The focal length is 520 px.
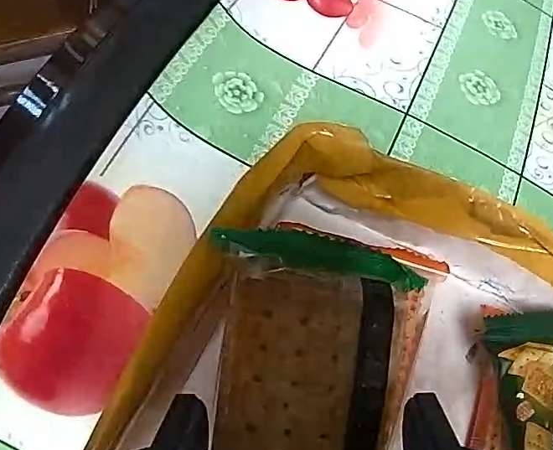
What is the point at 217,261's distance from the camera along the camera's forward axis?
5.30 inches

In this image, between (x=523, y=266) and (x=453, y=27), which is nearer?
(x=523, y=266)

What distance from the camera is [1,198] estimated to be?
0.170 m

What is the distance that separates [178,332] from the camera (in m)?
0.130

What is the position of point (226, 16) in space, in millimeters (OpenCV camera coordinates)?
(-23, -93, 216)

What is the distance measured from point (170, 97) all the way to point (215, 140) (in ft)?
0.081

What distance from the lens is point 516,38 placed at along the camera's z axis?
0.255 m

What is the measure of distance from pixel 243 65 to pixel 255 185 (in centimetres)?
9.1

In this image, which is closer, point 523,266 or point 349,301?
point 349,301

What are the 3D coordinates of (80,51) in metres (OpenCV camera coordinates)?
(-0.087, -0.078, 0.209)

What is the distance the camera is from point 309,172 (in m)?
0.160

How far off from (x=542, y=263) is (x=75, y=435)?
0.554 ft

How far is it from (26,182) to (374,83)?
0.153m

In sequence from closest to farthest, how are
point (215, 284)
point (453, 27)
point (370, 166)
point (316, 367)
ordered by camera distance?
point (316, 367), point (215, 284), point (370, 166), point (453, 27)

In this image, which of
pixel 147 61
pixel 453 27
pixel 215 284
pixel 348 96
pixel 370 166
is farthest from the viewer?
pixel 453 27

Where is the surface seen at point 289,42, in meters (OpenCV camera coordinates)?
(0.005, -0.084, 0.227)

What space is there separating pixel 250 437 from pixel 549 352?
0.364ft

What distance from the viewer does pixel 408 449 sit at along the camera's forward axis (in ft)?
0.337

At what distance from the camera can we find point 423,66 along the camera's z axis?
0.235 metres

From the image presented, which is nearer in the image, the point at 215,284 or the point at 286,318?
the point at 286,318

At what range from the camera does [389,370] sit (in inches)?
4.31

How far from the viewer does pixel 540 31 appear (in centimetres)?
26.3

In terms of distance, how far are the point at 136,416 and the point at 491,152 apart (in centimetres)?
18.5
